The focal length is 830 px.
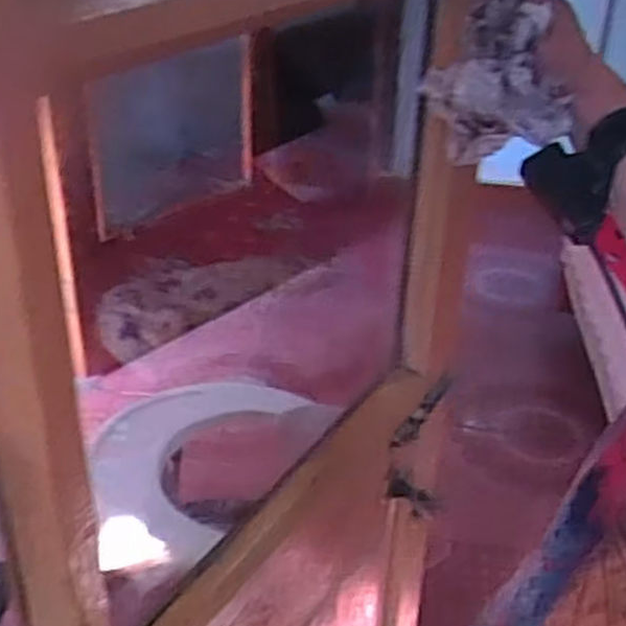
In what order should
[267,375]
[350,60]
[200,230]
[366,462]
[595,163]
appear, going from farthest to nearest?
1. [200,230]
2. [267,375]
3. [366,462]
4. [350,60]
5. [595,163]

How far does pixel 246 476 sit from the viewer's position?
6.445 feet

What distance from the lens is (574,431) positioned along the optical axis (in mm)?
2198

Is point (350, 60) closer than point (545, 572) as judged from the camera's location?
No

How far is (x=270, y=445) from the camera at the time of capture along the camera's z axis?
1.95m

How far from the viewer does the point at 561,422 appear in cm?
222.5

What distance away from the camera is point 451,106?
0.60 metres

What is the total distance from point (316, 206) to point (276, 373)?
559mm

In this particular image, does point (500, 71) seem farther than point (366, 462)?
No

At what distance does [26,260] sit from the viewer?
1.041ft

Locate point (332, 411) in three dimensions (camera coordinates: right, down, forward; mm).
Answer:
(36, 176, 1495)

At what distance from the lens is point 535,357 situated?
2.37 m

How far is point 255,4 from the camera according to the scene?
36.9cm

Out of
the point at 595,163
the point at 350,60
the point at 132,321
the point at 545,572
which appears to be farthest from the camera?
the point at 132,321

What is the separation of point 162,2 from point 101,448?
1128mm

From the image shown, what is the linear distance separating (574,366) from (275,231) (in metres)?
0.93

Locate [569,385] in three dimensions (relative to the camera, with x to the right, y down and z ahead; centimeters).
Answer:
(71.0, 20.0, 230.6)

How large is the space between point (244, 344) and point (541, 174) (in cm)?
155.7

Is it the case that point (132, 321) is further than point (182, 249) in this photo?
No

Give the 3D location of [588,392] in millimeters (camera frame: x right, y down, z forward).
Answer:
(775, 223, 2337)

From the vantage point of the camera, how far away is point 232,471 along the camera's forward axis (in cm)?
195.0

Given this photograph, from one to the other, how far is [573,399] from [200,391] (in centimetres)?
125.6

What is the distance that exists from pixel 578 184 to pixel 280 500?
1.012 feet
